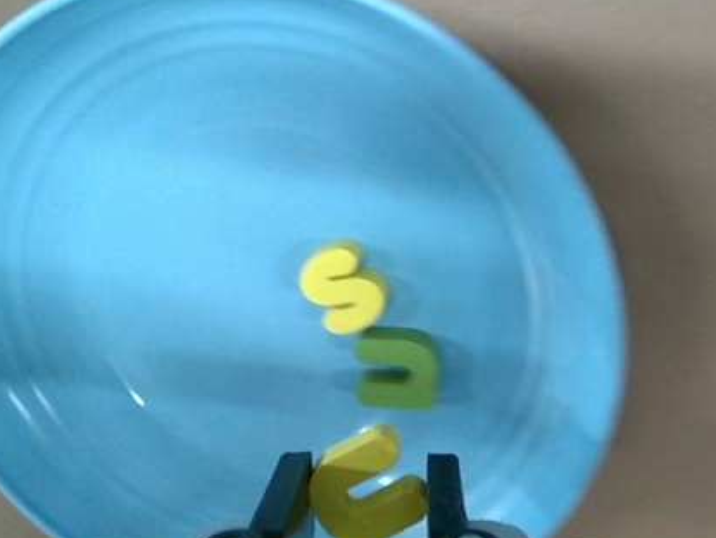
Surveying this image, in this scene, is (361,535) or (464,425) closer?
(361,535)

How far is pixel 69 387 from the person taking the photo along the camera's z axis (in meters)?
0.214

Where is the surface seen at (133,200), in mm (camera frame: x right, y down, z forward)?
(-62, -19, 190)

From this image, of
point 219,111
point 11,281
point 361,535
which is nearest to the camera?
point 361,535

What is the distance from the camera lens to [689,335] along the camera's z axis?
180mm

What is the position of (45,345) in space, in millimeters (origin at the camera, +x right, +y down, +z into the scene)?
(-94, 23, 209)

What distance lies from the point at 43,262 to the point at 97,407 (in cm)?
4.9

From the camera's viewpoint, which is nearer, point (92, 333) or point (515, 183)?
point (515, 183)

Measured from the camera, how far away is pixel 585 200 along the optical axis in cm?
14.6

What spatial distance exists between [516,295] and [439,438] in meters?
0.052

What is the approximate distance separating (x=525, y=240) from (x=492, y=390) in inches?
1.82

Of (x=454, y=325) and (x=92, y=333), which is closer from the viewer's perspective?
(x=454, y=325)

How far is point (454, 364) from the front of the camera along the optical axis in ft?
0.619

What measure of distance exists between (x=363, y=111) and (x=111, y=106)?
6.7 cm

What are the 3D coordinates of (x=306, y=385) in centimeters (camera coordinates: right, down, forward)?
(-1.5, 3.4, 20.1)

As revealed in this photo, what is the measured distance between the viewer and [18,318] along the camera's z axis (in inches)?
8.09

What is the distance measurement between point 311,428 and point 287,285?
0.153 feet

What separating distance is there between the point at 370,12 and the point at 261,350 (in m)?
0.102

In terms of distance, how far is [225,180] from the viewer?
0.597 feet

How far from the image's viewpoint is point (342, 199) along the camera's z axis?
17.7 cm

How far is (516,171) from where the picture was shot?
15.8 cm

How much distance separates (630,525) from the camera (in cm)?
20.7

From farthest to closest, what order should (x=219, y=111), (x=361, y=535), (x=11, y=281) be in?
1. (x=11, y=281)
2. (x=219, y=111)
3. (x=361, y=535)
